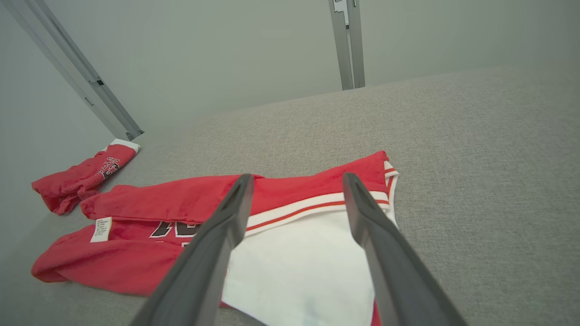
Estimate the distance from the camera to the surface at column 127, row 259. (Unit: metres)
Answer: About 0.248 meters.
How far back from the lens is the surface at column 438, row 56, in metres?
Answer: The camera is 0.633 meters from the surface at column 438, row 56.
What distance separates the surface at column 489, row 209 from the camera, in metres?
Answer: I'd say 0.188 meters.
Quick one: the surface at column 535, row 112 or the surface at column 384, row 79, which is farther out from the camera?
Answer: My answer is the surface at column 384, row 79.
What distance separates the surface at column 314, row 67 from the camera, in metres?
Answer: It's about 0.727 meters away.
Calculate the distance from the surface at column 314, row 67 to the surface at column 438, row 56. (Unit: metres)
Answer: About 0.360 meters, straight-line.
